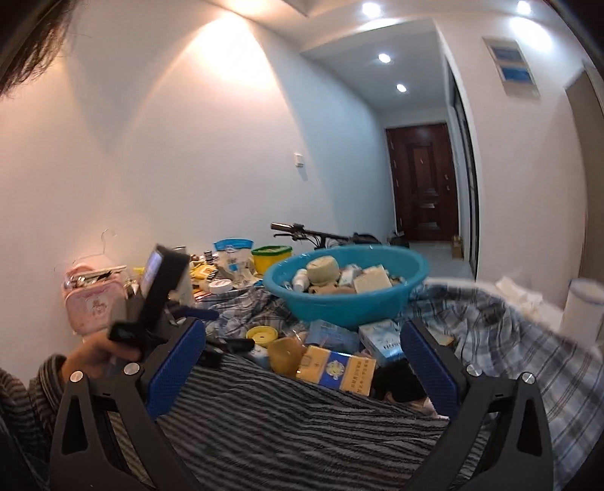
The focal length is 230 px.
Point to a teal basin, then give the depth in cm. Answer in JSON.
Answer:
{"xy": [350, 298], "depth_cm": 32.1}

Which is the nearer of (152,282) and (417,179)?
(152,282)

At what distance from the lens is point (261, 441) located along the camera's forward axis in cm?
14.9

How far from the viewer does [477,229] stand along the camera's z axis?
81.67 inches

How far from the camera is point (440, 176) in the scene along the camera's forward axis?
131.11 inches

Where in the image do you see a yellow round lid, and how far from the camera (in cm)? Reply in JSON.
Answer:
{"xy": [262, 335], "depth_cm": 40.8}

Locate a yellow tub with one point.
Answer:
(271, 259)

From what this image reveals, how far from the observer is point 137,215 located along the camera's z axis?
2.450ft

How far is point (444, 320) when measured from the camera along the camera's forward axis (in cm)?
35.8

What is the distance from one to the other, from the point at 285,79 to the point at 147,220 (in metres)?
1.437

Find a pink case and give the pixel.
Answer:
[94, 306]

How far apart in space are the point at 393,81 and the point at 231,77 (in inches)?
92.55

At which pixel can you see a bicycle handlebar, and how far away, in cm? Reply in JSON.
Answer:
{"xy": [290, 228], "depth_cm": 103.8}

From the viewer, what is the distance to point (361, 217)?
2599 mm

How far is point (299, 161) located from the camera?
1605mm

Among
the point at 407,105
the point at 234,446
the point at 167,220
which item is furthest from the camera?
the point at 407,105

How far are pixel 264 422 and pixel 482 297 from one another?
42.7 centimetres

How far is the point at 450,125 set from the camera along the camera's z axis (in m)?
2.755

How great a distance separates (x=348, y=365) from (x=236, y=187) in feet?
3.628

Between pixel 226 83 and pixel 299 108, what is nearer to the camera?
pixel 226 83

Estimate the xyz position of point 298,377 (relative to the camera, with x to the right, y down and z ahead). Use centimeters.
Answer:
(-0.3, 14.1, 23.6)

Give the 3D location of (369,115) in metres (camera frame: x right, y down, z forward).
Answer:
(1.033, -2.079, 2.988)

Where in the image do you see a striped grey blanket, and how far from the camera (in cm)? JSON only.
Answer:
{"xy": [286, 426], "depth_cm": 16.9}
